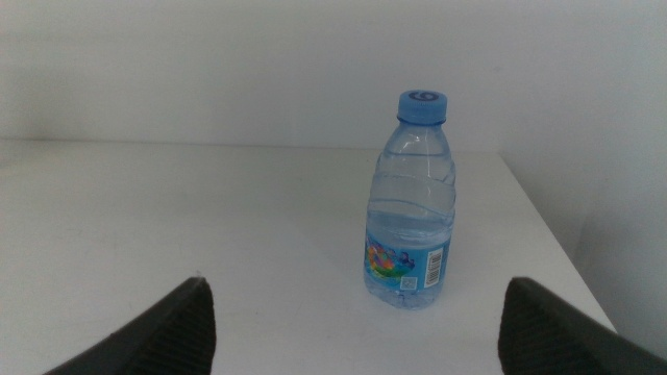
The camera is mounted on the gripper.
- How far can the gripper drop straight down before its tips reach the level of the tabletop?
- around 0.181 m
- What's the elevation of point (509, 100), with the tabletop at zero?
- around 0.082 m
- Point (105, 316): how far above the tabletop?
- around 0.000 m
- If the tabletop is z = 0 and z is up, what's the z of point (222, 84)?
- around 0.083 m
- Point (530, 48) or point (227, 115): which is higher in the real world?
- point (530, 48)
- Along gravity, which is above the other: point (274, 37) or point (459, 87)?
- point (274, 37)
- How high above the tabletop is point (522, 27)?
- around 0.173 m
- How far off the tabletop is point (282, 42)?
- around 0.141 m
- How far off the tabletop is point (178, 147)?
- around 0.000 m
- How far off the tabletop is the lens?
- around 0.265 m
